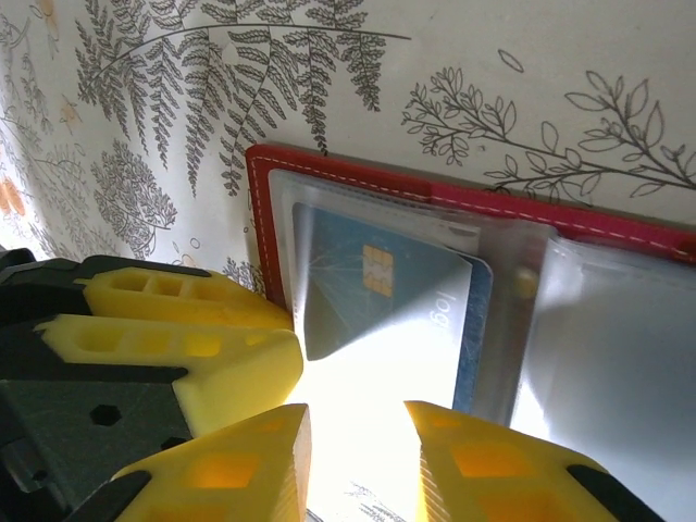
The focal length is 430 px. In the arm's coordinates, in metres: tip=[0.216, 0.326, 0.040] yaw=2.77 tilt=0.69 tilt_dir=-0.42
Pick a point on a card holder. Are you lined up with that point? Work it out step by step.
Card holder: pixel (588, 361)
Going straight down, the gripper lands at: (415, 367)
Gap right in the picture ≈ 0.037 m
Gap up in the picture ≈ 0.020 m
Picture right, in the arm's axes = (cos(yaw), sin(yaw)) = (cos(2.77), sin(2.77)) = (-0.932, 0.363)
Picture up, in the arm's axes = (-sin(yaw), cos(yaw)) = (-0.363, -0.932)
Move = gap right × picture right + gap up × picture up = 0.037 × (-0.932, 0.363) + 0.020 × (-0.363, -0.932) = (-0.042, -0.005) m
Target = tip + move = (0.216, 0.326) + (-0.042, -0.005) = (0.174, 0.321) m
Length of the move = √((-0.042)² + (-0.005)²) = 0.042 m
Lined up (within 0.02 m)? 0.042 ≥ 0.02, so no
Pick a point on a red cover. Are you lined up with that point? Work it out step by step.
Red cover: pixel (585, 225)
Going straight down, the gripper lands at: (415, 367)
Gap right in the picture ≈ 0.032 m
Gap up in the picture ≈ 0.046 m
Picture right, in the arm's axes = (cos(yaw), sin(yaw)) = (cos(2.77), sin(2.77)) = (-0.932, 0.363)
Picture up, in the arm's axes = (-sin(yaw), cos(yaw)) = (-0.363, -0.932)
Move = gap right × picture right + gap up × picture up = 0.032 × (-0.932, 0.363) + 0.046 × (-0.363, -0.932) = (-0.047, -0.031) m
Target = tip + move = (0.216, 0.326) + (-0.047, -0.031) = (0.169, 0.295) m
Length of the move = √((-0.047)² + (-0.031)²) = 0.056 m
Lined up (within 0.02 m)? 0.056 ≥ 0.02, so no
